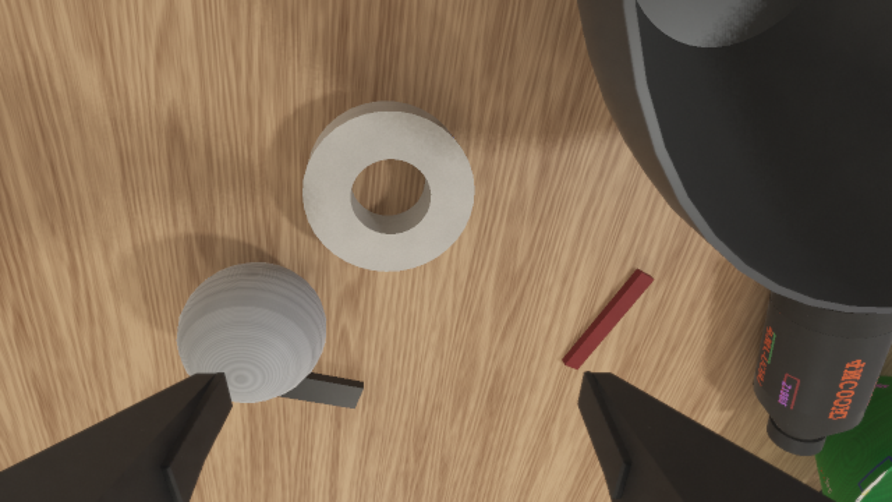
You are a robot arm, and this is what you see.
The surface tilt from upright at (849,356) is 66 degrees.
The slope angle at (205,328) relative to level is 48 degrees.
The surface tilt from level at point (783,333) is 87 degrees.
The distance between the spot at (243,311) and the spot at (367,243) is 0.05 metres.
